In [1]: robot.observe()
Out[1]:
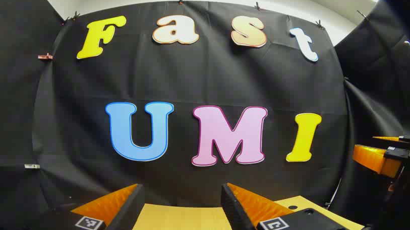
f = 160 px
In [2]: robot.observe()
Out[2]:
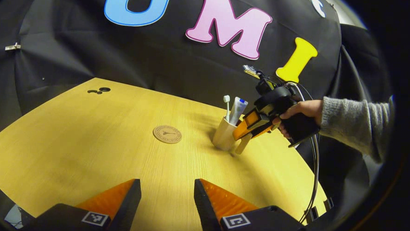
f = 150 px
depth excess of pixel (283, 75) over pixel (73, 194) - 0.560 m
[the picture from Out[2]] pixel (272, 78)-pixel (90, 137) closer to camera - pixel (90, 137)
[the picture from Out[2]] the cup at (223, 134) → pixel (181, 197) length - 0.244 m
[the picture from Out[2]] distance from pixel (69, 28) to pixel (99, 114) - 0.542 m
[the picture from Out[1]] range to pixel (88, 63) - 0.663 m
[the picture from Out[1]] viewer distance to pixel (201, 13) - 0.779 m
